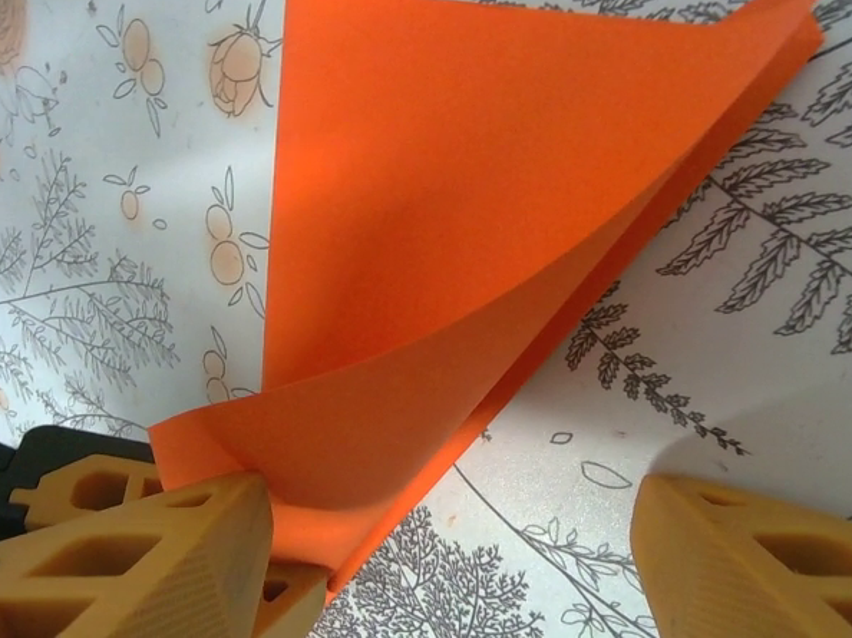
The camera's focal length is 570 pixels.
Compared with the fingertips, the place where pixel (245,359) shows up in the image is higher.
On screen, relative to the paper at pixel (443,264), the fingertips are lower.
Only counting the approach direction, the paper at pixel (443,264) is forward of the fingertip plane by 2.3 centimeters.
